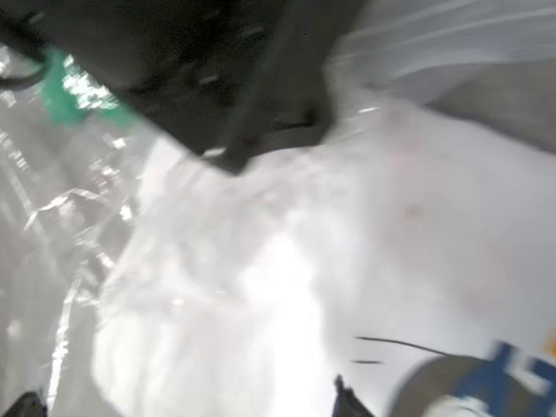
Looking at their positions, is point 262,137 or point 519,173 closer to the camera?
point 262,137

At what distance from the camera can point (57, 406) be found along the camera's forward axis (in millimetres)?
221

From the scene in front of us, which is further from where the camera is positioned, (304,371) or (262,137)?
(304,371)

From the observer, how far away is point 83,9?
7.8cm

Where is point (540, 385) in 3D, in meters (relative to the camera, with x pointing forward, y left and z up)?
(0.176, -0.096, -0.062)

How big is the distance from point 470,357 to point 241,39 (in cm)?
14.9

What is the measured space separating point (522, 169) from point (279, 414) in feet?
0.46

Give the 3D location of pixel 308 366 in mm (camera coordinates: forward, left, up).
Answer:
(184, -12, -64)

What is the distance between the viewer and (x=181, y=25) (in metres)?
0.09

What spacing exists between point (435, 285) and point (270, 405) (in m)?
0.09

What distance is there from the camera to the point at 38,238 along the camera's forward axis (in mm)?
217

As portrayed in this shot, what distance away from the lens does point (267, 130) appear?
0.10m

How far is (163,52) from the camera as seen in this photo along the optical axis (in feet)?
0.31

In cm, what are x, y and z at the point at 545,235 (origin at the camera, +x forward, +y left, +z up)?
(18.0, -10.2, -0.9)

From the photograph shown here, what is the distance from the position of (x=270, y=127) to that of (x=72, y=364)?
0.646 feet

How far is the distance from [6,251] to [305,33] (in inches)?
8.73

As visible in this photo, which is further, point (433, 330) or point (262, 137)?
point (433, 330)

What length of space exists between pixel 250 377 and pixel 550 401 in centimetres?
11.4

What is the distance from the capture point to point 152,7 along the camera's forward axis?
87 mm

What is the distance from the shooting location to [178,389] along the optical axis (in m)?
0.18

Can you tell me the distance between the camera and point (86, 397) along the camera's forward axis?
0.22 metres
